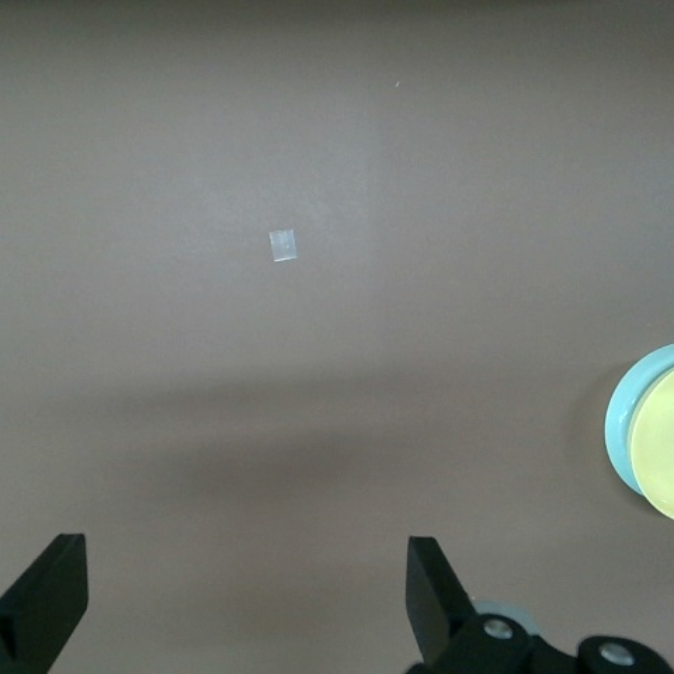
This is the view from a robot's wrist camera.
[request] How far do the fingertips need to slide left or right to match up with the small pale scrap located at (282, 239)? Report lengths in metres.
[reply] 0.010 meters right.
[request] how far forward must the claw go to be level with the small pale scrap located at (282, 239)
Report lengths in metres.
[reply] 0.400 meters.
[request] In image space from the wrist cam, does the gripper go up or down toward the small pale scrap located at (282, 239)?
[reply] Up.
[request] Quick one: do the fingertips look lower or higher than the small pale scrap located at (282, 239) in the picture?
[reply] Lower.
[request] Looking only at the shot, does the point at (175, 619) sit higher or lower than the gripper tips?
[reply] Lower.
